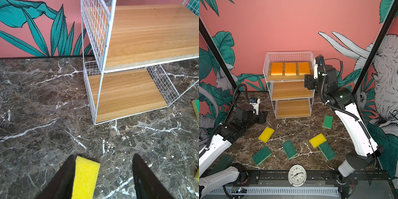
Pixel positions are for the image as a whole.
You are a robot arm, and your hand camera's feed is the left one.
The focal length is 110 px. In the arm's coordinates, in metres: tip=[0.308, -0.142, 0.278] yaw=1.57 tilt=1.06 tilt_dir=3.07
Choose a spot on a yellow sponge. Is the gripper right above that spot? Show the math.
Yellow sponge: pixel (84, 179)
Going straight down, the gripper lands at: (90, 172)
Gap right in the picture: about -0.014 m
Gap up in the picture: about -0.015 m
Picture right, in the arm's axes = (cos(yaw), sin(yaw)) = (cos(1.57), sin(1.57)) = (0.001, 1.000)
Picture up, in the arm's axes = (-sin(yaw), cos(yaw)) = (-1.000, 0.001)
Move = gap right * picture right + gap up * picture up = -0.014 * (0.001, 1.000) + (-0.015) * (-1.000, 0.001) = (0.015, -0.014) m
Goal = tip + move = (0.308, -0.142) + (0.015, -0.014) = (0.323, -0.156) m
Distance to move = sqrt(0.015^2 + (-0.014)^2) = 0.021 m
Lined up (within 0.02 m)? 0.021 >= 0.02, so no
